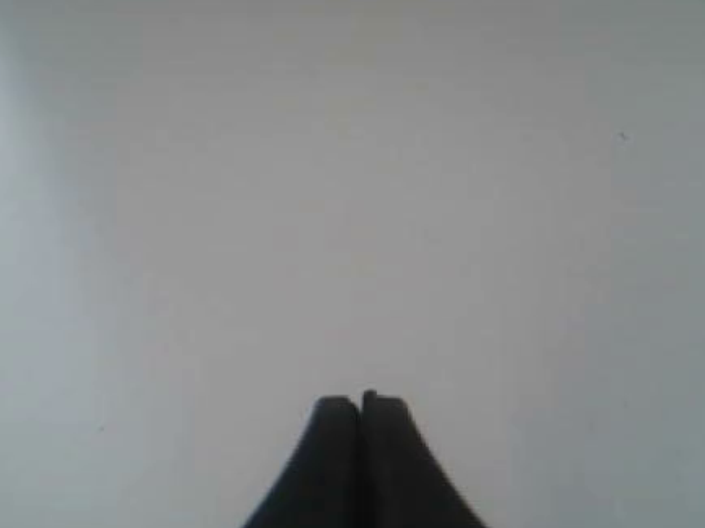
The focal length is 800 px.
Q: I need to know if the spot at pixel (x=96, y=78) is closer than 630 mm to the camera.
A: Yes
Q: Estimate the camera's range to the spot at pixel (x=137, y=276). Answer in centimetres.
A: 34.1 cm
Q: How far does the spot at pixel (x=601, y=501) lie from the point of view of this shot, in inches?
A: 9.9 in
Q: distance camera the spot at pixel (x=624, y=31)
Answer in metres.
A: 0.477 m
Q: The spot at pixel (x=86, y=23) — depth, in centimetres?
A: 52.6 cm
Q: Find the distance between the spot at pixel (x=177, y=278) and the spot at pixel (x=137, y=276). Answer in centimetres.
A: 1.8 cm
